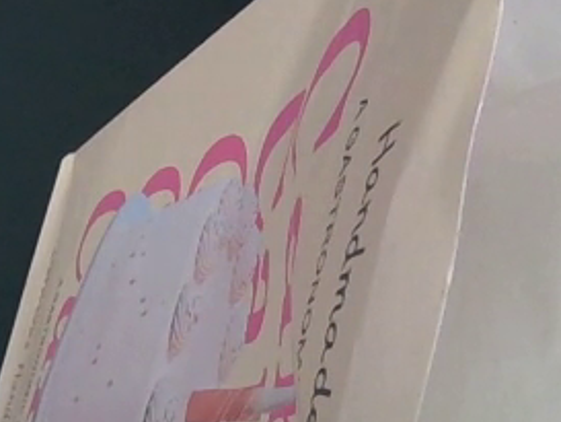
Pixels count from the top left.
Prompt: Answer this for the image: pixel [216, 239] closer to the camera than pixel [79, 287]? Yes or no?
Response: Yes

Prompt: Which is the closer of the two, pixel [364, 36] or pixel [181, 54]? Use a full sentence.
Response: Of the two, pixel [364, 36] and pixel [181, 54], the one nearest the camera is pixel [364, 36].

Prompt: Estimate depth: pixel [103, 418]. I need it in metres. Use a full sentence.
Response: The distance from the camera to pixel [103, 418] is 0.203 m.

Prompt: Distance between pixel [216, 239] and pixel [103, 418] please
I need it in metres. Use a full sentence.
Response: As the crow flies, pixel [216, 239] to pixel [103, 418] is 0.056 m.

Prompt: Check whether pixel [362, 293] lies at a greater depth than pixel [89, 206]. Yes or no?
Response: No

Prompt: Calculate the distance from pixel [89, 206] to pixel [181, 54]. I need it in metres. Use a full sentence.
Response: Measured in 3D, the distance from pixel [89, 206] to pixel [181, 54] is 0.177 m.

